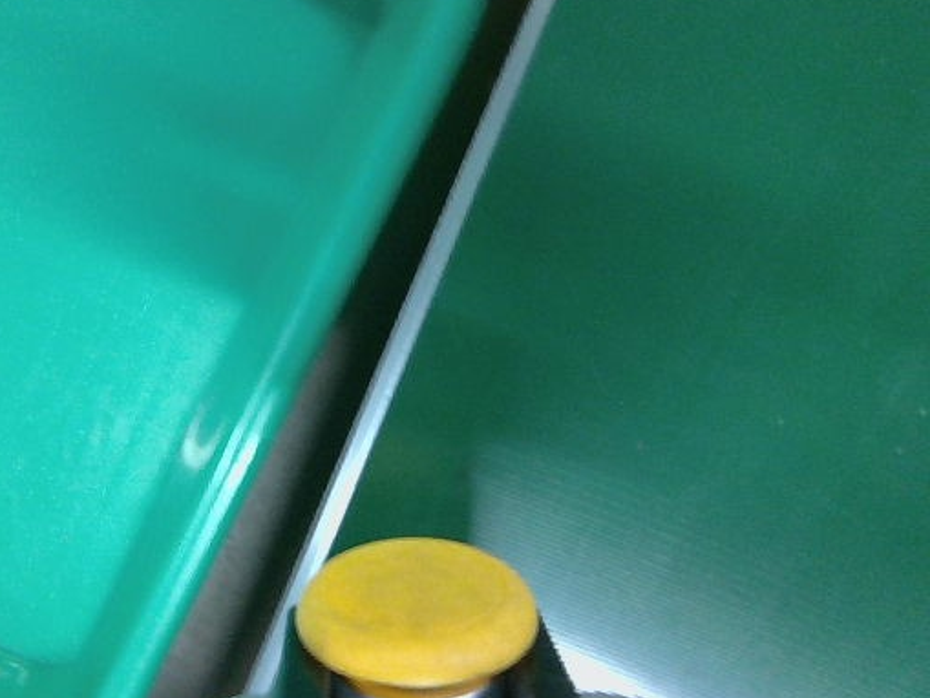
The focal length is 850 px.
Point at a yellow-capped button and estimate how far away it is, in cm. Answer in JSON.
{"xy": [412, 618], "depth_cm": 13.8}
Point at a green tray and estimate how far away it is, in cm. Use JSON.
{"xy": [86, 156], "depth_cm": 21.8}
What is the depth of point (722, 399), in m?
0.168
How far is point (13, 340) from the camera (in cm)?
22.7
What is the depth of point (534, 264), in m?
0.162
